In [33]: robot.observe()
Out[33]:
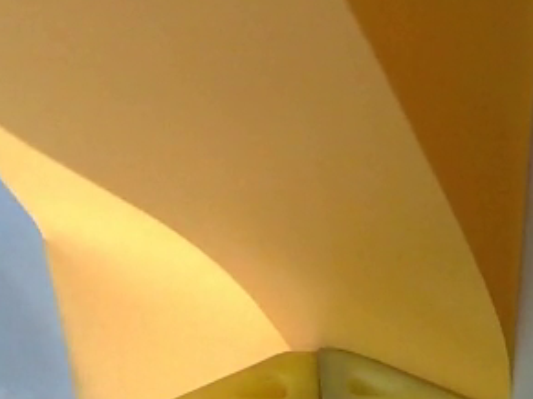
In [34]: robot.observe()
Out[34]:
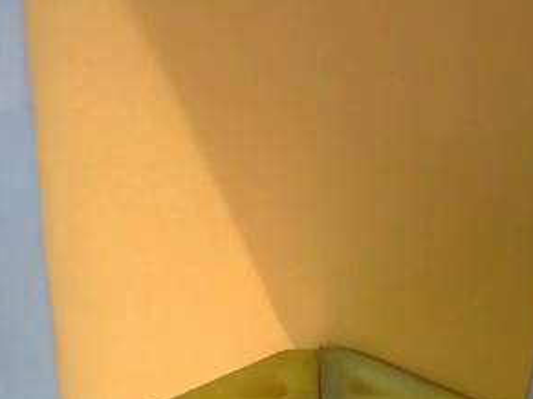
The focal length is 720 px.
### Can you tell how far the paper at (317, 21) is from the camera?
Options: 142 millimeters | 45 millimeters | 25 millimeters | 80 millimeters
80 millimeters

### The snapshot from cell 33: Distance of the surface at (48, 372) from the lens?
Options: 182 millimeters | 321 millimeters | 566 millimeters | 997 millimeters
182 millimeters

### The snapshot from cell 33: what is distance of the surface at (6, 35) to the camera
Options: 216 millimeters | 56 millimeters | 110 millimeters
110 millimeters

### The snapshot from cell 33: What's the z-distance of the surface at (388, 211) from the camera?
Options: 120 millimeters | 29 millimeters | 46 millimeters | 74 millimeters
74 millimeters

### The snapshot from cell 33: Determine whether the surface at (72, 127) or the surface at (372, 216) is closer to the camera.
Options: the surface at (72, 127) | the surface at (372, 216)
the surface at (372, 216)

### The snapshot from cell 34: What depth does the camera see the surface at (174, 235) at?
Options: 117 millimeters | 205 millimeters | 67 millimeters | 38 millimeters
117 millimeters

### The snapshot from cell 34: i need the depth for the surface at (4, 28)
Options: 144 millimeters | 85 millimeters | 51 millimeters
144 millimeters

